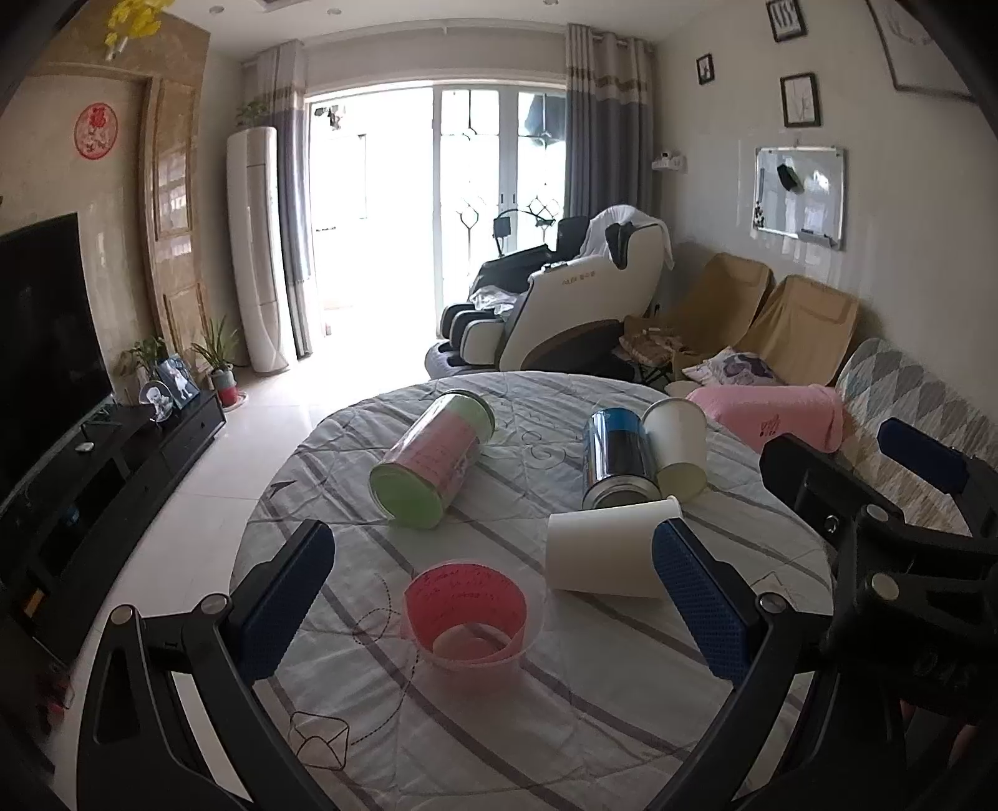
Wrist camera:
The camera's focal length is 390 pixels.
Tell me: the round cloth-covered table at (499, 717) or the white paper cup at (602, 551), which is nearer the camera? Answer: The nearer one is the round cloth-covered table.
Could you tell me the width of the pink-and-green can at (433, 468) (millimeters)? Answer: Maybe 60 millimeters.
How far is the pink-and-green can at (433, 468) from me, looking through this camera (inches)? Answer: Around 11 inches.
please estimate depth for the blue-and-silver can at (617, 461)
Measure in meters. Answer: About 0.29 meters.
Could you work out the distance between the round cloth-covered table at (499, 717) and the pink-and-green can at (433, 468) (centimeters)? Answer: 18 centimeters
